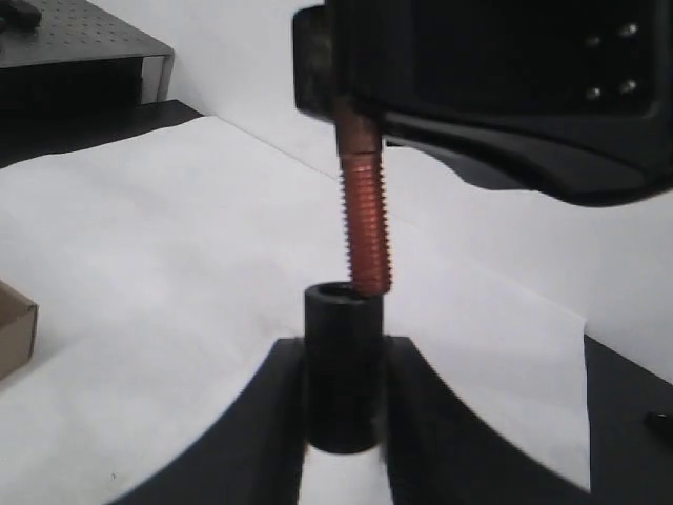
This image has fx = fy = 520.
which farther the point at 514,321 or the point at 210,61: the point at 210,61
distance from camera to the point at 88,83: 64.1 cm
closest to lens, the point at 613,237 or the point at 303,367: the point at 303,367
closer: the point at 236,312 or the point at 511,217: the point at 236,312
